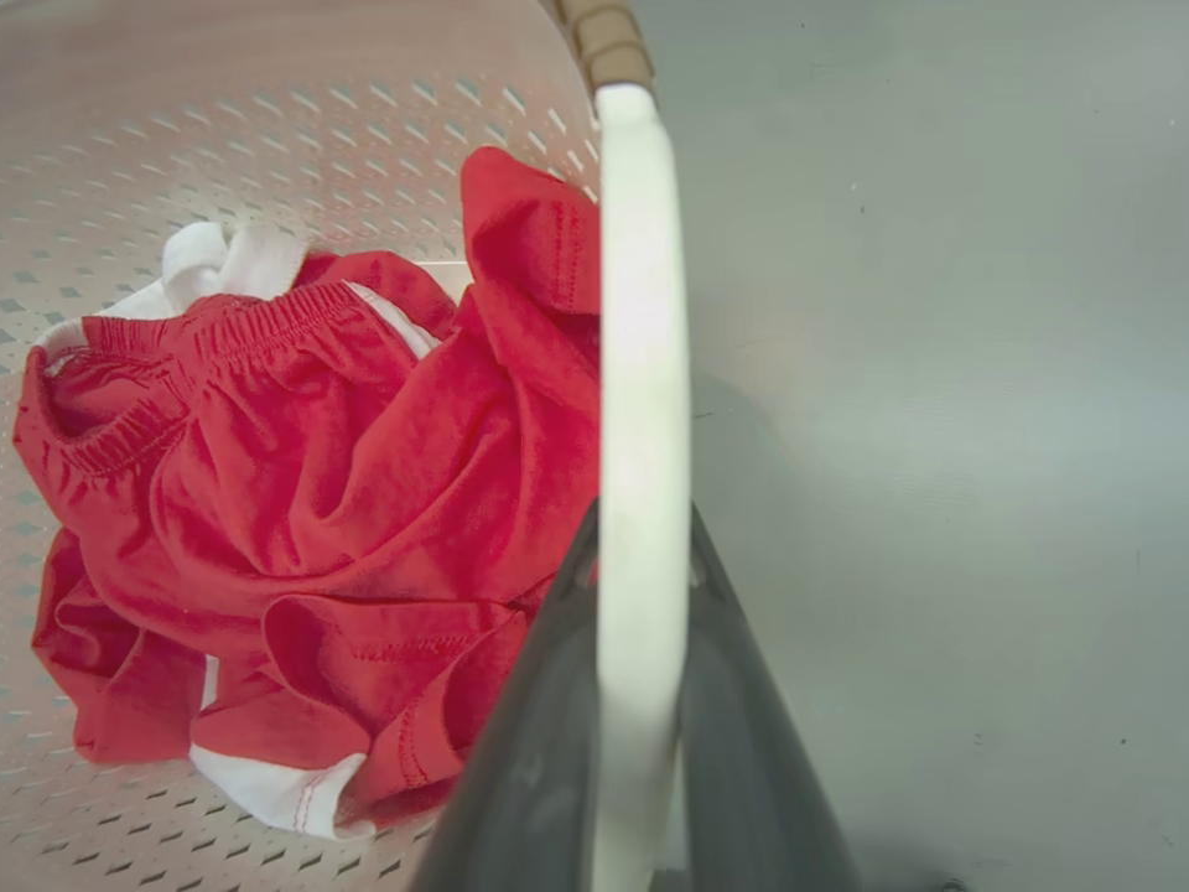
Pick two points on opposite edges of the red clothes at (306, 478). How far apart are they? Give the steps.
Real span ~ 19.4 cm
Edge pixels: (306, 254), (306, 831)
Span in pixels = 831 - 254 = 577 px
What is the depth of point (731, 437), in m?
0.230
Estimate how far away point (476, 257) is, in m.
0.166
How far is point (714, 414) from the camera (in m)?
0.231
